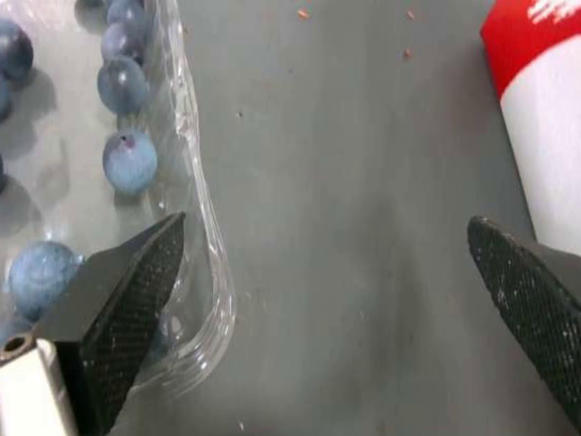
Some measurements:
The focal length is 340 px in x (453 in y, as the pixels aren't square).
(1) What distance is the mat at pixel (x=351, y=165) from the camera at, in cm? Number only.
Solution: 17.5
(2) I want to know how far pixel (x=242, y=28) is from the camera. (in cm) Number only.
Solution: 21.2
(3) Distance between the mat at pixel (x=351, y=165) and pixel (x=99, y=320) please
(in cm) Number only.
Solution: 12.9
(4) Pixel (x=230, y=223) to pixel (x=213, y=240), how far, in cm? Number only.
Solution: 0.9
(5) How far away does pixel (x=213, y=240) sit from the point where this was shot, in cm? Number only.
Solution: 14.2
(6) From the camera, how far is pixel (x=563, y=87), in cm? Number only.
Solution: 15.4
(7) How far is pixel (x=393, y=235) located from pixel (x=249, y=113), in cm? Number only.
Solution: 8.7
